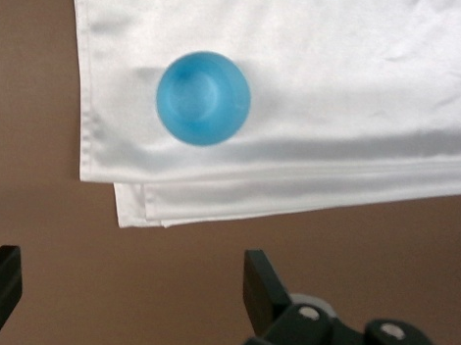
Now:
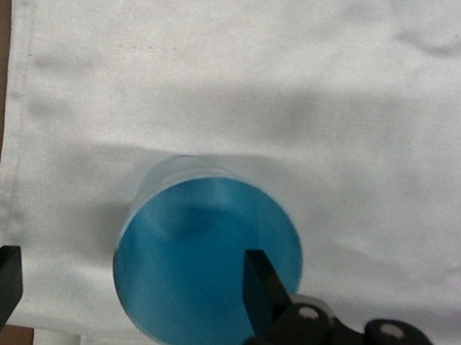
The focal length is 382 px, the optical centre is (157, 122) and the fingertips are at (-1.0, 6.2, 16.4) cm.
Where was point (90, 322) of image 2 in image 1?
[148, 174]
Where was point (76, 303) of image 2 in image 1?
[138, 163]
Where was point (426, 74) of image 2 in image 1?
out of view
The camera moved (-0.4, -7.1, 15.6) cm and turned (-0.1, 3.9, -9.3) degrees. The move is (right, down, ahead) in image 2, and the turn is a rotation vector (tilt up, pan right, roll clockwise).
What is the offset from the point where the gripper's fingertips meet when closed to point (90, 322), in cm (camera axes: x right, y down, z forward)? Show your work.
Match in image 1: (148, 174)
Lens distortion: small
Without the rotation = (148, 174) rotated by (0.1, -3.9, 9.3) degrees = (114, 169)
Disparity in y = 169 - 322 = -153 px
Pixels from centre = 169 - 122 = 47 px
Depth = (focal length × move down - pixels from centre × move ahead) / disparity = (382 × (-7.1) - 47 × 15.6) / (-153) = (-2712.2 - 733.2) / (-153) = -3445.4 / (-153) = 22.5 cm
Right of the camera = (x - centre x) × depth / focal length = (90 - 157) × 22.5 / 382 = -3.9 cm
Down from the camera = (y - centre y) × depth / focal length = (322 - 122) × 22.5 / 382 = 11.8 cm
From the fingertips = (right, down, depth) - fingertips = (-3.9, 11.8, 22.5) - (-1.0, 6.2, 16.4) = (-2.9, 5.6, 6.1) cm
Between the fingers? no
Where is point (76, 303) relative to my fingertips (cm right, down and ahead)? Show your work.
Match in image 1: (138, 163)
Lens distortion: small
Without the rotation = (138, 163) rotated by (0.1, -3.9, 9.3) degrees = (106, 157)
Disparity in y = 157 - 303 = -146 px
Pixels from centre = 157 - 122 = 35 px
Depth = (focal length × move down - pixels from centre × move ahead) / disparity = (382 × (-7.1) - 35 × 15.6) / (-146) = (-2712.2 - 546) / (-146) = -3258.2 / (-146) = 22.3 cm
Right of the camera = (x - centre x) × depth / focal length = (76 - 157) × 22.3 / 382 = -4.7 cm
Down from the camera = (y - centre y) × depth / focal length = (303 - 122) × 22.3 / 382 = 10.6 cm
From the fingertips = (right, down, depth) - fingertips = (-4.7, 10.6, 22.3) - (-1.0, 6.2, 16.4) = (-3.7, 4.4, 5.9) cm
Between the fingers? no
